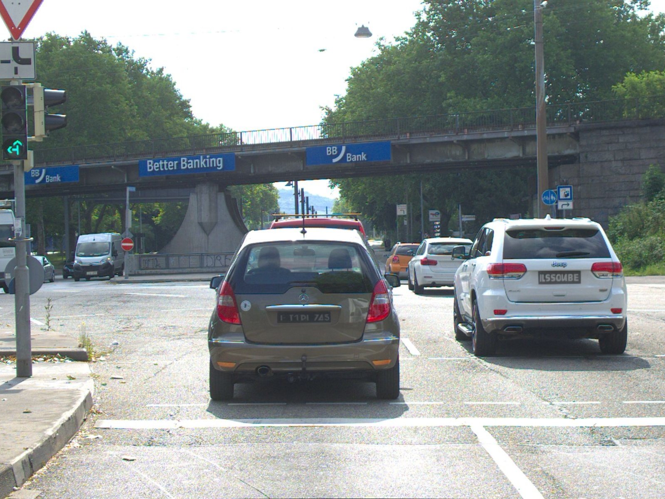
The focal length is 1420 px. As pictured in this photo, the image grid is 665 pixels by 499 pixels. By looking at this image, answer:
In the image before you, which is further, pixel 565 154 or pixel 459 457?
pixel 565 154

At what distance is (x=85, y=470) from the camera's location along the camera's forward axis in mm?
8698

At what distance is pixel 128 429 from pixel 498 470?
10.3ft

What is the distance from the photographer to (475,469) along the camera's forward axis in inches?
353

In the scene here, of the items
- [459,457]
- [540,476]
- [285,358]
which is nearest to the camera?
[540,476]

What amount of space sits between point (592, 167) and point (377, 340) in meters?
51.4

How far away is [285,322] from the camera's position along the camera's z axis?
515 inches

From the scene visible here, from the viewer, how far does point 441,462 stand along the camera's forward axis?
30.2ft

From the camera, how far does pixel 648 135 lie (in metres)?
61.5

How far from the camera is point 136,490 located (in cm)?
814

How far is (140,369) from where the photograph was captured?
15.5m

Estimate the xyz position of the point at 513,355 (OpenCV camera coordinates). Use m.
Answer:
(2.17, 1.27, 17.11)

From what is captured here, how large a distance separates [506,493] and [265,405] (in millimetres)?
4308

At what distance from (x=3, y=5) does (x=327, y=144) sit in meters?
55.1

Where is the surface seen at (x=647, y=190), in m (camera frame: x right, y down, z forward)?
(13.67, -2.56, 61.66)

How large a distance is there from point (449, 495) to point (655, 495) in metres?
1.16

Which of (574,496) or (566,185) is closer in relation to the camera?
(574,496)

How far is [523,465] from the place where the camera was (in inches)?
355

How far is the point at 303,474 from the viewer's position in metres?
8.65

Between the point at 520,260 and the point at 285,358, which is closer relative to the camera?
the point at 285,358

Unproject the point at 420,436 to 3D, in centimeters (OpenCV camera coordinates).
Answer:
(65, 137, 1049)

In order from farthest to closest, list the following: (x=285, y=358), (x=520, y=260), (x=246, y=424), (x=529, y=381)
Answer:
(x=520, y=260) → (x=529, y=381) → (x=285, y=358) → (x=246, y=424)

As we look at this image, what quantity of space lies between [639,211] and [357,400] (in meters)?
46.3
